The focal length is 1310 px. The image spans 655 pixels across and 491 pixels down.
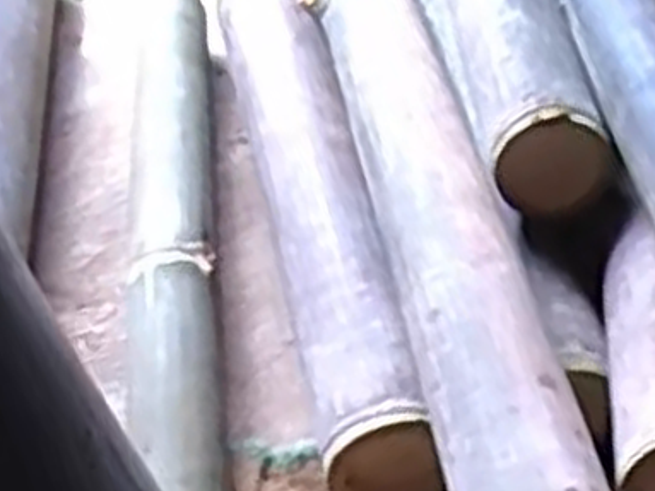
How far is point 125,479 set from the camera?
0.753 feet

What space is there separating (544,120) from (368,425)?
0.212m

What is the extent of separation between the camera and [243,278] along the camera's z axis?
2.923 feet

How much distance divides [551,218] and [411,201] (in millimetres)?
97

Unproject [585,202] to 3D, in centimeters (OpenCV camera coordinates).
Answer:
(15.7, -2.6, 79.1)

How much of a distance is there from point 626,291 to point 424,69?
0.230 metres

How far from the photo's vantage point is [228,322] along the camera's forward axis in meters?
0.852

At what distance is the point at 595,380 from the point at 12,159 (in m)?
0.434

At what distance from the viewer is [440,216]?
73.5 cm

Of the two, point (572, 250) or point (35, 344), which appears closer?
point (35, 344)

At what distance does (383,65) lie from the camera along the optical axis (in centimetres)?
87.5

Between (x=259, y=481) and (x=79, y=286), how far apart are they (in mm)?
214

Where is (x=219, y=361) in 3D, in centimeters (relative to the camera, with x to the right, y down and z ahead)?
(-6.7, 7.2, 81.7)

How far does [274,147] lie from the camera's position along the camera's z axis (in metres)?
0.904

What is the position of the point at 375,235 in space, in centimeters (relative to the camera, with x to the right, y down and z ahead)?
(3.0, -0.7, 80.5)

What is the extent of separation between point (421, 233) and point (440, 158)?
0.063 m

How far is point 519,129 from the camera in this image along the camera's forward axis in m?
0.775

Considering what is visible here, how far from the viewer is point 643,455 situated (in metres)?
0.624

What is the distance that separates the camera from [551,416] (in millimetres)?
618
